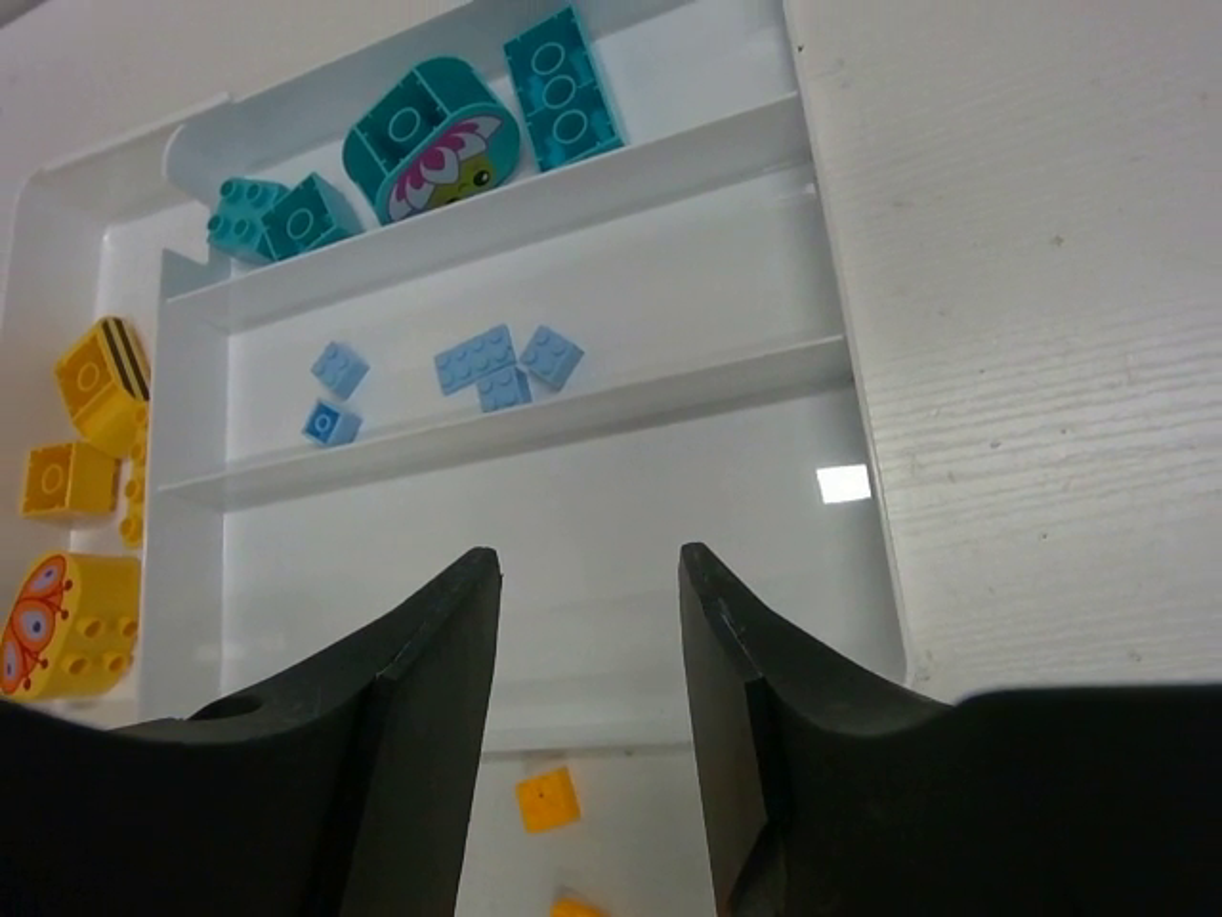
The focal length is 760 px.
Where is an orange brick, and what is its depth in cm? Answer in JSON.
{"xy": [548, 807], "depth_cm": 23.7}
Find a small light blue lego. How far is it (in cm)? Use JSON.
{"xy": [482, 354], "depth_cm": 28.2}
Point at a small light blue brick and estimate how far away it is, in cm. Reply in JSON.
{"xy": [548, 354], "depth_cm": 26.4}
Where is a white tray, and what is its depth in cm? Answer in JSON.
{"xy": [673, 253], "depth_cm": 26.6}
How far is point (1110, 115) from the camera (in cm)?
22.4
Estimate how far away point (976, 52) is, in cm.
24.2
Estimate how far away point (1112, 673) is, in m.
0.198
